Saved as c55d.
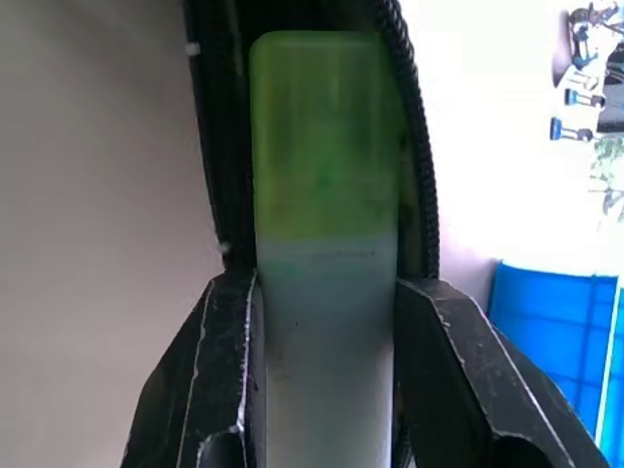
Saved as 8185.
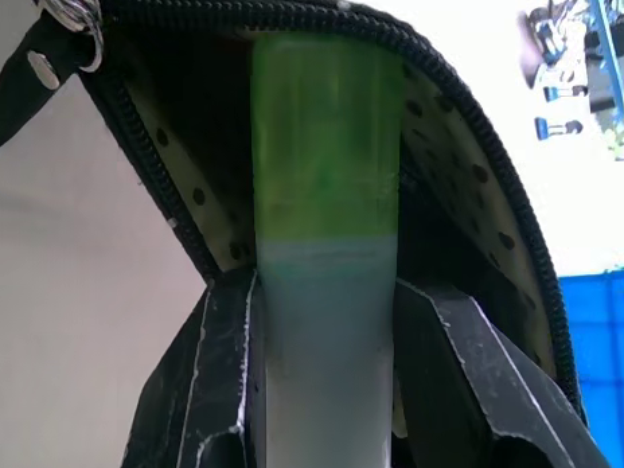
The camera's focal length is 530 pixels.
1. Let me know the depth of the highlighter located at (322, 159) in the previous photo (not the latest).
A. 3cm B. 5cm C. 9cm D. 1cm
C
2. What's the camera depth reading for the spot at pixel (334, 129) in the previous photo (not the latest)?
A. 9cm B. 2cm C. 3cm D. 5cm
A
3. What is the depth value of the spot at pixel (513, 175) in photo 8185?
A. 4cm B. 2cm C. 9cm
C
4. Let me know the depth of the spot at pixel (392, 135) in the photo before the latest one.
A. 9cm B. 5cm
A
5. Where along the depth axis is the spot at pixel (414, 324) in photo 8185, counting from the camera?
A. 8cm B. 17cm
A
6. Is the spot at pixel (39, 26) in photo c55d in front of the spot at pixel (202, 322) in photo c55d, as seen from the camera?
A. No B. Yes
A
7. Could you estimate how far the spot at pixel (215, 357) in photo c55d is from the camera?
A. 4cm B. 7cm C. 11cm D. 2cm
B
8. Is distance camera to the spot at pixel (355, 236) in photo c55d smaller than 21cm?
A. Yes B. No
A
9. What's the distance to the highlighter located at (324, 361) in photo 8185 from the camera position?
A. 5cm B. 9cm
B
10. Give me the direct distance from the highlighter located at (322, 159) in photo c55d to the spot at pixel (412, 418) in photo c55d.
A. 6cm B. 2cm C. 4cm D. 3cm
C
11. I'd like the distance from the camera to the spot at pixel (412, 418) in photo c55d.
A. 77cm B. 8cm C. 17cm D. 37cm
B
